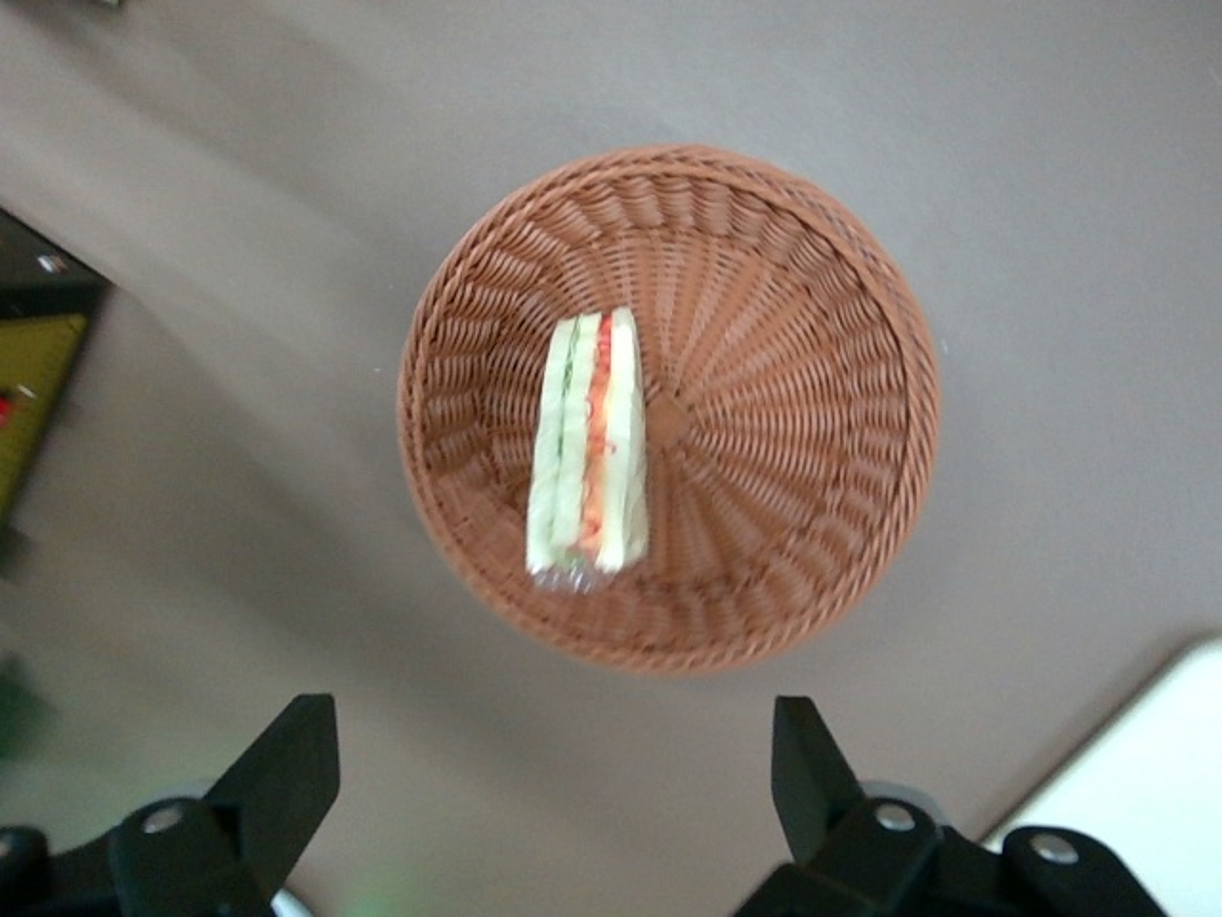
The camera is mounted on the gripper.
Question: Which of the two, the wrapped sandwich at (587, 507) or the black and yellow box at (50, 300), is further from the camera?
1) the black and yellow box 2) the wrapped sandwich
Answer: 1)

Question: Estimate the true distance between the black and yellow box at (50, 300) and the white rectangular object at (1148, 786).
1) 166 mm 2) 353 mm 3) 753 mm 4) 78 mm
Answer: 3)

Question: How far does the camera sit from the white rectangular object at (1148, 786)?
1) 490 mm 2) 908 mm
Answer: 1)

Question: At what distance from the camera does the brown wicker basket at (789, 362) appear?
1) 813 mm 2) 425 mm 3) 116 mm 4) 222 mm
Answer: 2)

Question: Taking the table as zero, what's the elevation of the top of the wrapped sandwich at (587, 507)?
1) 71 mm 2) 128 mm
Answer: 2)

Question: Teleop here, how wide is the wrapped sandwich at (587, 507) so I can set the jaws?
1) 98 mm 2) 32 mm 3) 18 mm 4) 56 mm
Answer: 4)

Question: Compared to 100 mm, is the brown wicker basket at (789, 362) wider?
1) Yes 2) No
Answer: 1)

